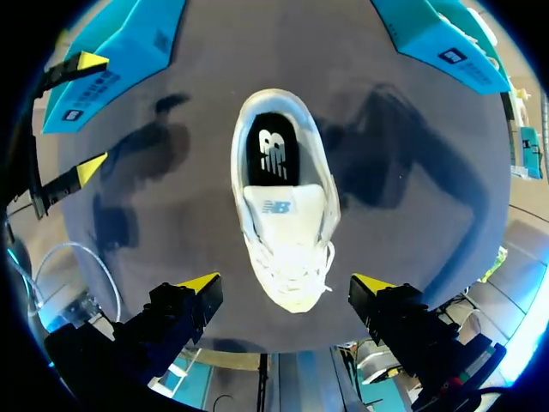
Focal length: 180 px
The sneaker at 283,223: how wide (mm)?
About 87 mm

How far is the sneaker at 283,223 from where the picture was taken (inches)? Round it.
About 6 in

